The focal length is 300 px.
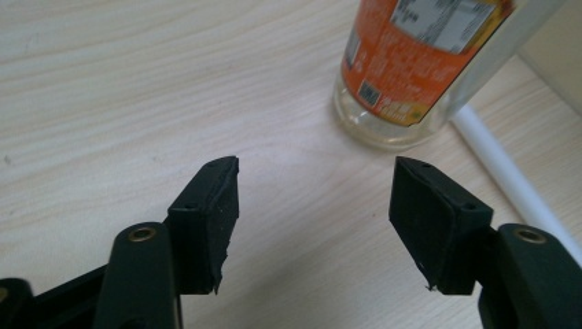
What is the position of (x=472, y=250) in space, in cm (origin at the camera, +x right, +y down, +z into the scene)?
(4.5, 2.1, 7.2)

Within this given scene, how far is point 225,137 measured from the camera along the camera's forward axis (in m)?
0.159

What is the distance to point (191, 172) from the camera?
0.149 meters

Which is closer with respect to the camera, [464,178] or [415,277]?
[415,277]

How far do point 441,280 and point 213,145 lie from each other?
12.0cm

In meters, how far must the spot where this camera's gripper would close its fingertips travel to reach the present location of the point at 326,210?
0.038

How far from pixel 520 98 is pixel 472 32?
131 mm

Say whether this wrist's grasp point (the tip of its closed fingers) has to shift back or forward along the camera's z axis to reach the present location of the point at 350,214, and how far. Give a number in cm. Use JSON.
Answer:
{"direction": "forward", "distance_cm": 3.3}

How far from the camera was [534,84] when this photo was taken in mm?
194

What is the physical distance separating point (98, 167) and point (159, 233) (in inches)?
4.12

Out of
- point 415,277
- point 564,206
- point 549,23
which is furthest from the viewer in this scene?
point 549,23

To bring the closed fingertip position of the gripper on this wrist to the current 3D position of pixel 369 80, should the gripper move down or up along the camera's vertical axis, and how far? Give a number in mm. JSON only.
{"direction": "up", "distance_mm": 42}

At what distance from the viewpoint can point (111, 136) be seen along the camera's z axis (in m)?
0.155

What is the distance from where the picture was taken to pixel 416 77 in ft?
0.370

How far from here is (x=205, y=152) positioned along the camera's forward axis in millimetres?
154

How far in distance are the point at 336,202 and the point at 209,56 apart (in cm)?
11.8

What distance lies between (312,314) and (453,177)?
0.103 m

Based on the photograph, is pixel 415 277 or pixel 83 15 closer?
pixel 415 277

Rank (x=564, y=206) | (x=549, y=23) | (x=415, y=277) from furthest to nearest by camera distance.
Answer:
1. (x=549, y=23)
2. (x=564, y=206)
3. (x=415, y=277)

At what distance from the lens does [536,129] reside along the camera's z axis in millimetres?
178

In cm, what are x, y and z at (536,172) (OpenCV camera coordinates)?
(13.8, 0.5, 16.5)

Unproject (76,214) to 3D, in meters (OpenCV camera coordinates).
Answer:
(-0.098, 0.023, 0.136)

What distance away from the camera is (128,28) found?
7.45 inches

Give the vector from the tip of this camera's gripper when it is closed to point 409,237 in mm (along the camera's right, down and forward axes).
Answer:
(26, 16, -22)

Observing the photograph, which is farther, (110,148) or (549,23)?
(549,23)

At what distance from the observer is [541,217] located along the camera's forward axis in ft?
0.484

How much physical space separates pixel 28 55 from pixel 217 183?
176 mm
